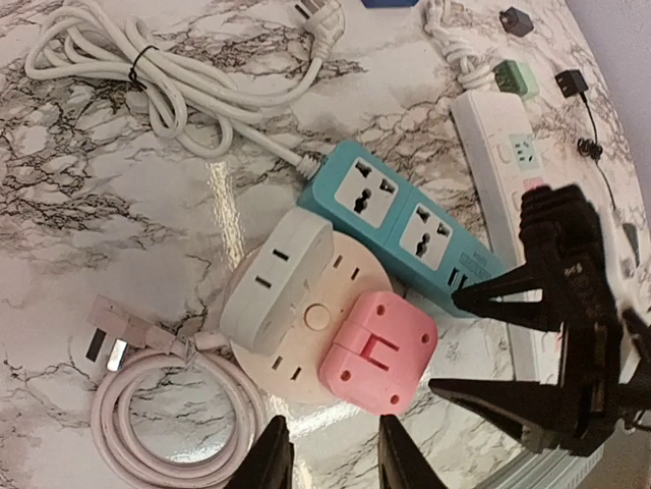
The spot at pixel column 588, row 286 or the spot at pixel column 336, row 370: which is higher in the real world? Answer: spot at pixel column 588, row 286
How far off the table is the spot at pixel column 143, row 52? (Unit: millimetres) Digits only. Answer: 36
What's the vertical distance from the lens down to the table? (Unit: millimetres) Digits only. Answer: 211
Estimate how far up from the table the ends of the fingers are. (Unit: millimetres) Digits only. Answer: 119
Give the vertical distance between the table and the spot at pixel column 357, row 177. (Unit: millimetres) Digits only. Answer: 31
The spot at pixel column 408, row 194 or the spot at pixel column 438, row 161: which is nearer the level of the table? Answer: spot at pixel column 438, row 161
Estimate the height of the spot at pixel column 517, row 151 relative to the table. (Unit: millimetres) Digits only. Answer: 30
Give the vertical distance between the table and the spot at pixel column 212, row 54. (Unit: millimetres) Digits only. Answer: 0
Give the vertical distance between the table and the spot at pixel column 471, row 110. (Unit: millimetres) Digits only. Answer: 27
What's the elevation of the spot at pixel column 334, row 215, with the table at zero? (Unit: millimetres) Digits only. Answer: 29
